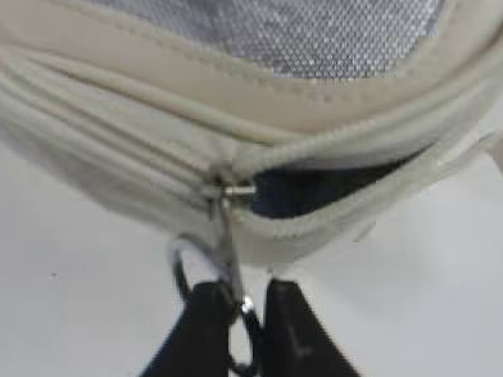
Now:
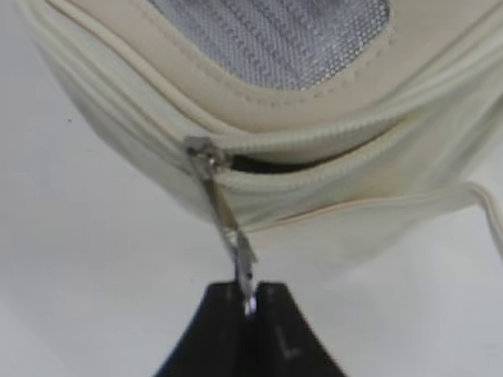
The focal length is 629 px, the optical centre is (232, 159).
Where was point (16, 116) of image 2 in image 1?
out of view
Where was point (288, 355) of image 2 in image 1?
on the gripper
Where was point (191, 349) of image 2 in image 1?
on the gripper
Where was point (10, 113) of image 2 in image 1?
out of view
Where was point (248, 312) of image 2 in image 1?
on the gripper
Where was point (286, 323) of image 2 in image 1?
on the gripper
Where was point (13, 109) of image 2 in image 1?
out of view
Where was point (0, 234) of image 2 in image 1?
out of view
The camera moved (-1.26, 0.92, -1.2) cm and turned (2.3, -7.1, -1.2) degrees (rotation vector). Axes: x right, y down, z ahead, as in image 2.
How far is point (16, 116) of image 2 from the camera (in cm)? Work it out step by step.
In image 1: out of view, so can't triangulate
Estimated depth ≈ 35.1 cm
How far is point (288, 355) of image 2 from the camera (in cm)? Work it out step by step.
In image 1: it moves with the camera, so can't triangulate
Estimated depth ≈ 9.0 cm
